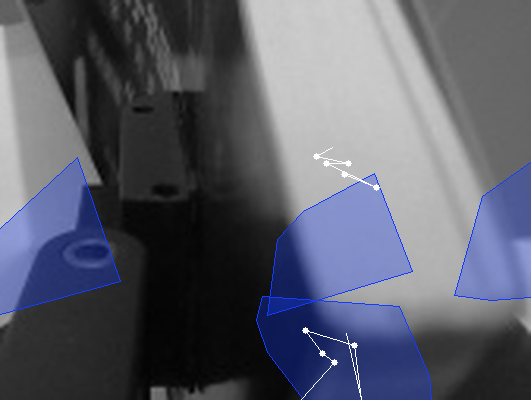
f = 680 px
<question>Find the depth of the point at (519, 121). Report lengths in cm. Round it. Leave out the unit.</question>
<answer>24</answer>
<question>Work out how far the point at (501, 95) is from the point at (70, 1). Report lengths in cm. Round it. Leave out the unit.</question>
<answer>15</answer>
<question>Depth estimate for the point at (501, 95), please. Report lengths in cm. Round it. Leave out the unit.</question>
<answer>25</answer>
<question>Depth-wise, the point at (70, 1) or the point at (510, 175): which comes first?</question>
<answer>point at (70, 1)</answer>
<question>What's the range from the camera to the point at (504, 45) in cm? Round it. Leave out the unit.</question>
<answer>24</answer>
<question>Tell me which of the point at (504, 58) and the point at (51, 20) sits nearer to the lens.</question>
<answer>point at (51, 20)</answer>
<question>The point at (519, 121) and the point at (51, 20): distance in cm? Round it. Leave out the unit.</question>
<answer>16</answer>
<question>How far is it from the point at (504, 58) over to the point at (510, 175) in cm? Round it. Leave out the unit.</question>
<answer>4</answer>
